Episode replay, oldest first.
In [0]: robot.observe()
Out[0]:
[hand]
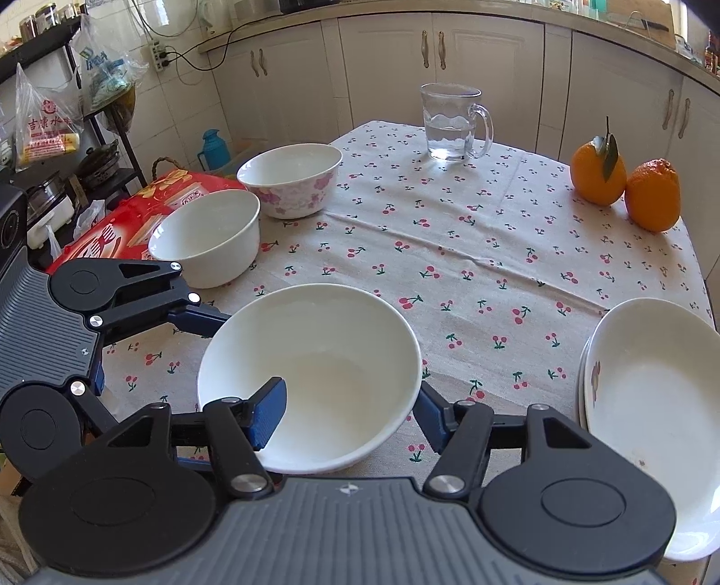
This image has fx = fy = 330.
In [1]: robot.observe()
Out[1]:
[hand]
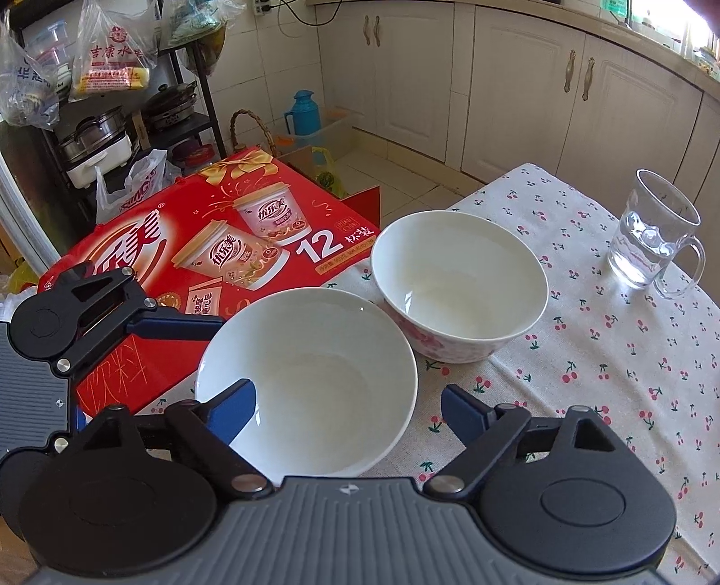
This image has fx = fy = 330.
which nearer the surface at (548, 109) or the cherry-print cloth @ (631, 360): the cherry-print cloth @ (631, 360)
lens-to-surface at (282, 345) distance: 7.5 inches
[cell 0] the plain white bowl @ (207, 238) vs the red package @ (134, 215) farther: the red package
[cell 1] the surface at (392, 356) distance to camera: 6.5 inches
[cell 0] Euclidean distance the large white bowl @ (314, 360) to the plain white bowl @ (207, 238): 8.3 inches
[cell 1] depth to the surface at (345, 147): 60.6 inches
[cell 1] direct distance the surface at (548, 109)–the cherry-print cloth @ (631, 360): 37.5 inches
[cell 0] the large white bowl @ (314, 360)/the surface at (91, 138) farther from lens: the surface at (91, 138)
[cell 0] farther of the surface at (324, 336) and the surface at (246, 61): the surface at (246, 61)
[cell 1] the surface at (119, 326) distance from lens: 5.4 inches
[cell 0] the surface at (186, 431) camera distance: 3.2 inches
